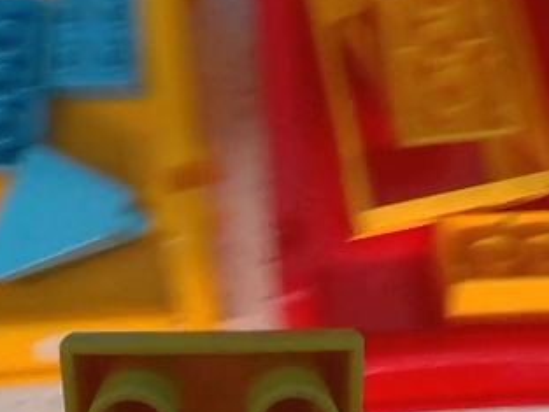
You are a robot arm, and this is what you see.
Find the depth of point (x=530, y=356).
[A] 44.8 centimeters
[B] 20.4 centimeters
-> [B]
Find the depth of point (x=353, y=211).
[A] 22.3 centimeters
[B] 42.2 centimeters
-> [A]
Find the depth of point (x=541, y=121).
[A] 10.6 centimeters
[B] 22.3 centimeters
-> [B]
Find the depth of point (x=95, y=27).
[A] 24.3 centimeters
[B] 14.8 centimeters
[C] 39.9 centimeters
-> [A]
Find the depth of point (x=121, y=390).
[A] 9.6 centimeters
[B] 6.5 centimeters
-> [B]
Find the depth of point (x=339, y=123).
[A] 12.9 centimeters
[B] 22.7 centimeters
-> [B]
